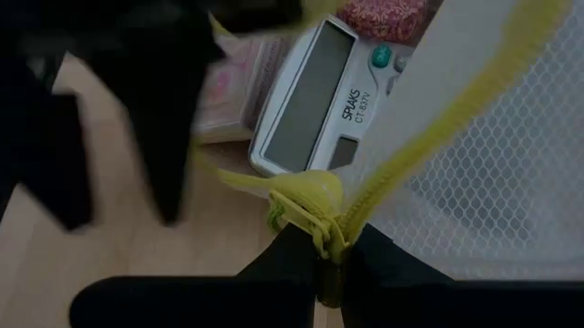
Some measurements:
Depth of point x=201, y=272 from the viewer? 7.1 inches
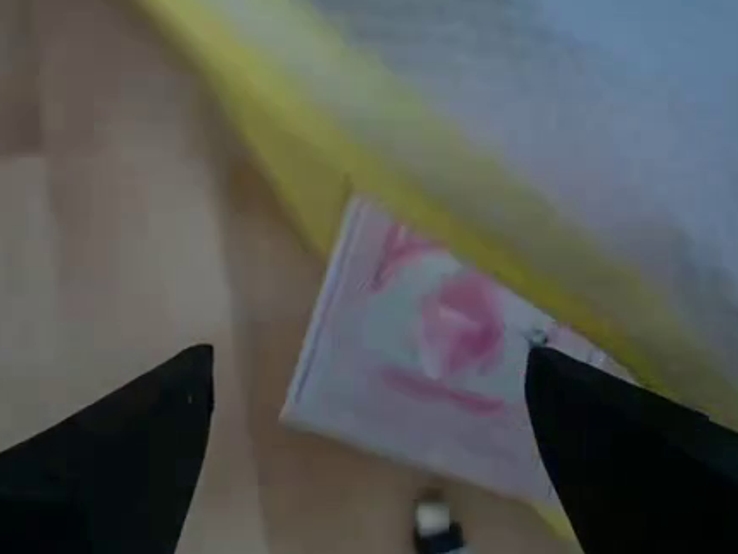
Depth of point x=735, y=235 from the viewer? 6.0 inches
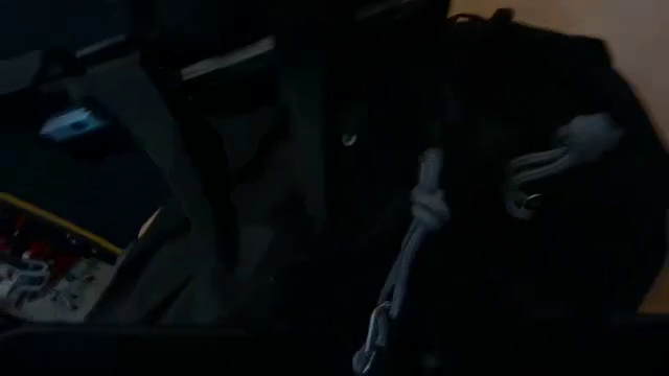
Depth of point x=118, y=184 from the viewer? 48.6 inches
